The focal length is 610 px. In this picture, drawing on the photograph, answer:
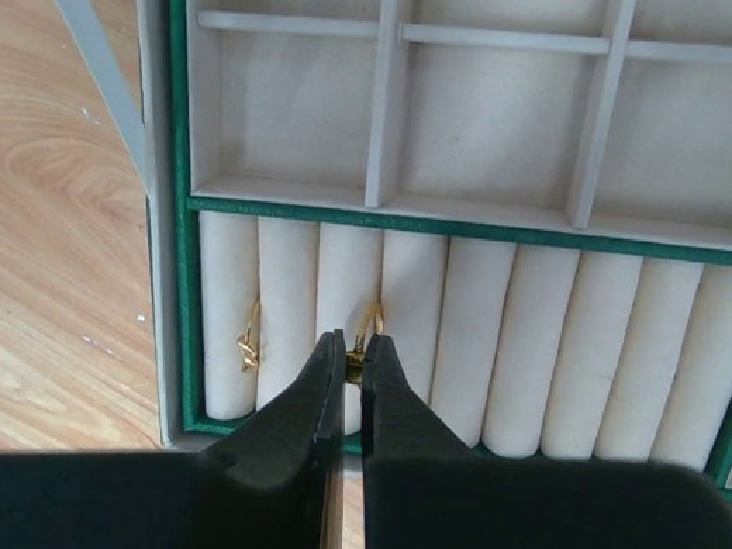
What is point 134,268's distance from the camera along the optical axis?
8.89 inches

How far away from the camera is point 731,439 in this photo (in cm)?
15.2

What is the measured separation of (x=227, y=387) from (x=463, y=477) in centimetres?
14.7

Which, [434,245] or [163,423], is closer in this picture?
[434,245]

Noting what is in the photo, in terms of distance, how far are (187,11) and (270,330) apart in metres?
0.08

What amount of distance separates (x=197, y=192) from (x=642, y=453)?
13.6 cm

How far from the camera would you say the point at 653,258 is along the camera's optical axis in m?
0.14

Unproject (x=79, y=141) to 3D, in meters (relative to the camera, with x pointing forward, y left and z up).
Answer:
(0.212, 0.099, 0.046)

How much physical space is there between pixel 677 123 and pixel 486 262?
5.7 cm

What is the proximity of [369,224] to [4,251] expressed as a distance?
160 mm

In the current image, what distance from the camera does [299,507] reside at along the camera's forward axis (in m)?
0.05

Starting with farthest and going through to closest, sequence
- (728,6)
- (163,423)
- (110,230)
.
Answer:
(110,230) → (163,423) → (728,6)

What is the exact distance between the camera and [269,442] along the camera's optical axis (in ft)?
0.27

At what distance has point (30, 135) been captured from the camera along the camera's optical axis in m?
0.21

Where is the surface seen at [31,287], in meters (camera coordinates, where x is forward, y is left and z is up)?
(0.235, 0.128, -0.005)

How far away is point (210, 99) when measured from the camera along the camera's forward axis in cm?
15.1

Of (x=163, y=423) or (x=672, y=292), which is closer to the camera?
(x=672, y=292)

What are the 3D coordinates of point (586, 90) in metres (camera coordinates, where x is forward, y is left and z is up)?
(0.142, -0.053, 0.044)

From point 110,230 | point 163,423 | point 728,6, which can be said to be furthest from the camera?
point 110,230

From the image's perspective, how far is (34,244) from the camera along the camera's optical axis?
0.749 feet

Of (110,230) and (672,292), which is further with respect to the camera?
(110,230)

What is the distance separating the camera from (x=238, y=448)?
0.263 feet

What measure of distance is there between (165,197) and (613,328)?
0.379 ft
